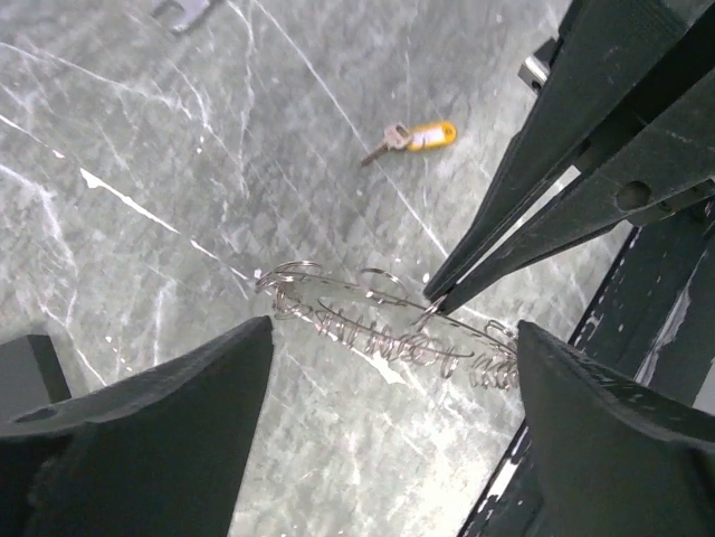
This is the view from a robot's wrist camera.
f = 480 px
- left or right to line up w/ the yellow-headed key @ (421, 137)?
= right
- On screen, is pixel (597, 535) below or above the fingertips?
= below
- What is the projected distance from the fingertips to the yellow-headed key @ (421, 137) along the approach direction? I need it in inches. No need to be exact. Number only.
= 11
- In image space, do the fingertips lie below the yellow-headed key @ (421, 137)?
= yes
